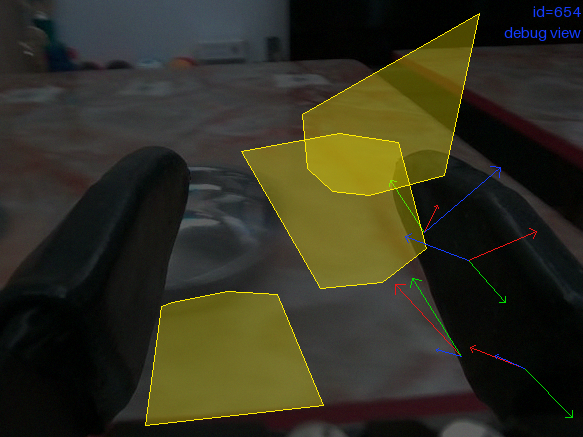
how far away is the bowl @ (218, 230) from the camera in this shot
About 30.8 cm.
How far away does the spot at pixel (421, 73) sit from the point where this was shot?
About 82.9 cm from the camera.
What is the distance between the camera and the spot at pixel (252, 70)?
That's 87.9 cm.
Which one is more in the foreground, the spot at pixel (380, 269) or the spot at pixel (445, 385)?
The spot at pixel (445, 385) is in front.
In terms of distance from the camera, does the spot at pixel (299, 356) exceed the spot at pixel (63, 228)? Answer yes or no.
Yes
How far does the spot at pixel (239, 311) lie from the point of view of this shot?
24.1 cm, roughly.
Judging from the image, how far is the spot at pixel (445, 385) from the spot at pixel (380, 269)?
approx 9.1 cm
